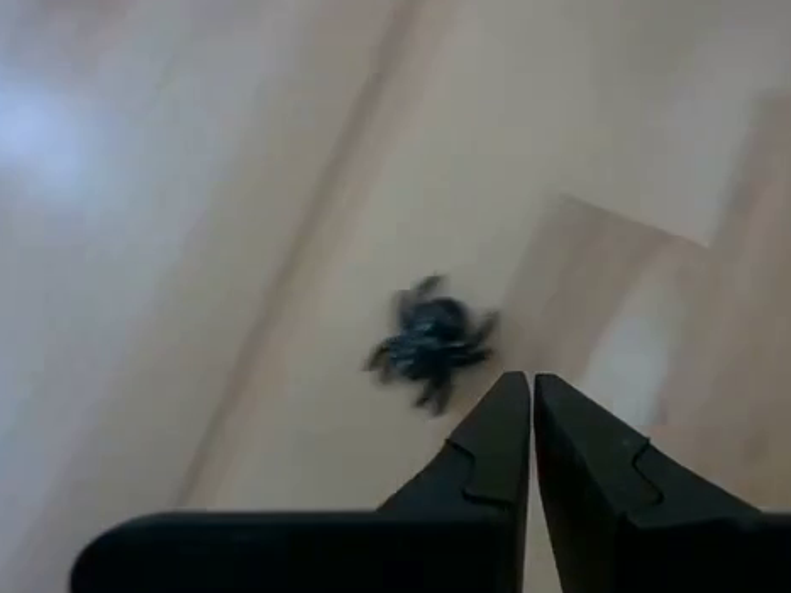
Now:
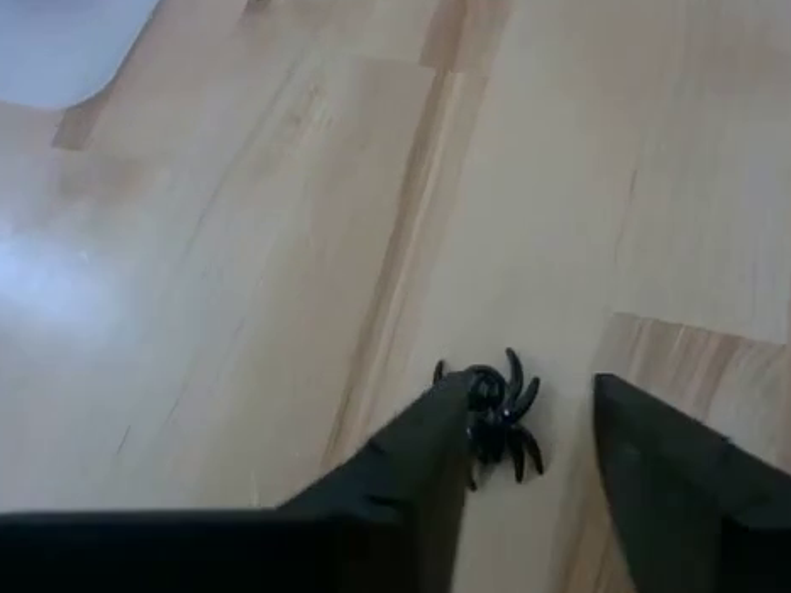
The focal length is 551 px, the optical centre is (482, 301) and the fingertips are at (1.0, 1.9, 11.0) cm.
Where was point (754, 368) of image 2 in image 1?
[671, 266]
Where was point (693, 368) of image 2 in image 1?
[617, 262]
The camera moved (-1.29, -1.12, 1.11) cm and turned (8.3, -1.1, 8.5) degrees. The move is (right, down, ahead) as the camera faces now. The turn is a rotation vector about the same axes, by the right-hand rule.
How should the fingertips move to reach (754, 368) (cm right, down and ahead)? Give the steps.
Same point in image 1: (671, 266)
Lens distortion: small
Corrected for the turn = (671, 266) rotated by (-8.3, 1.1, -8.5) degrees = (681, 317)
Shift in x = 681 - 754 = -73 px
Pixels from centre = 681 - 482 = 199 px
Depth = (focal length × move right - pixels from centre × move ahead) / shift = (551 × (-1.29) - 199 × 1.11) / (-73) = (-710.79 - 220.89) / (-73) = -931.68 / (-73) = 12.8 cm
Right of the camera = (x - centre x) × depth / focal length = (754 - 482) × 12.8 / 551 = 6.3 cm
Down from the camera = (y - centre y) × depth / focal length = (368 - 301) × 12.8 / 551 = 1.6 cm
From the fingertips = (right, down, depth) - fingertips = (6.3, 1.6, 12.8) - (1.0, 1.9, 11.0) = (5.3, -0.3, 1.8) cm
If I closed now, would that point be between the fingertips? no
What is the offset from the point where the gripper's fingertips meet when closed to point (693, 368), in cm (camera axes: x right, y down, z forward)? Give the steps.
Same point in image 1: (617, 262)
Lens distortion: small
Corrected for the turn = (617, 262) rotated by (-8.3, 1.1, -8.5) degrees = (627, 321)
Shift in x = 627 - 693 = -66 px
Pixels from centre = 627 - 482 = 145 px
Depth = (focal length × move right - pixels from centre × move ahead) / shift = (551 × (-1.29) - 145 × 1.11) / (-66) = (-710.79 - 160.95) / (-66) = -871.74 / (-66) = 13.2 cm
Right of the camera = (x - centre x) × depth / focal length = (693 - 482) × 13.2 / 551 = 5.1 cm
Down from the camera = (y - centre y) × depth / focal length = (368 - 301) × 13.2 / 551 = 1.6 cm
From the fingertips = (right, down, depth) - fingertips = (5.1, 1.6, 13.2) - (1.0, 1.9, 11.0) = (4.1, -0.3, 2.2) cm
If I closed now, would that point be between the fingertips? no
